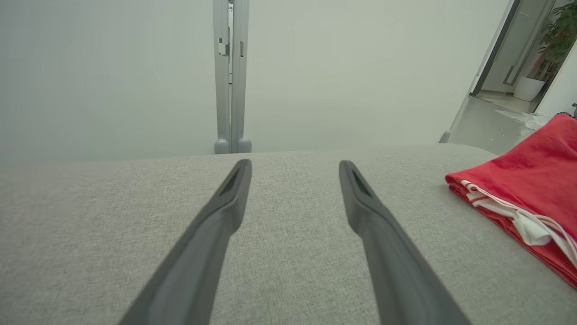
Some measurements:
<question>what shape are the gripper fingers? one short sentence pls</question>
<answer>They're long and narrow, tapering to rounded tips.</answer>
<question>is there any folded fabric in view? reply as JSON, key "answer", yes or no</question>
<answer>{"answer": "yes"}</answer>
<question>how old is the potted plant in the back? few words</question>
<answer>Can't tell from a photo.</answer>
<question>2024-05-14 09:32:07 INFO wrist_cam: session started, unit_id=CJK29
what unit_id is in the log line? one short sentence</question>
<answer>The unit_id is CJK29.</answer>
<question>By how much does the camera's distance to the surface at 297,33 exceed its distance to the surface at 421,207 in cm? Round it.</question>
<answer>31 centimeters</answer>
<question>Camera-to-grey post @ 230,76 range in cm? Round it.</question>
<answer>57 centimeters</answer>
